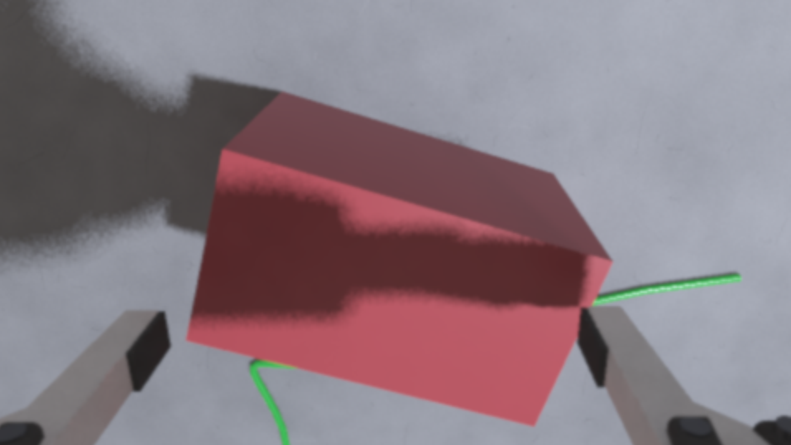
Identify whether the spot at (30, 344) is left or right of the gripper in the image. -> Left
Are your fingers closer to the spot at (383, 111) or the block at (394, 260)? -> The block at (394, 260)
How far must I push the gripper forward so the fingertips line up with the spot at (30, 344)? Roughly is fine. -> Approx. 3 inches
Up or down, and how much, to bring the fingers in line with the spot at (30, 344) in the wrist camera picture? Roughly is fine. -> Down 2 inches
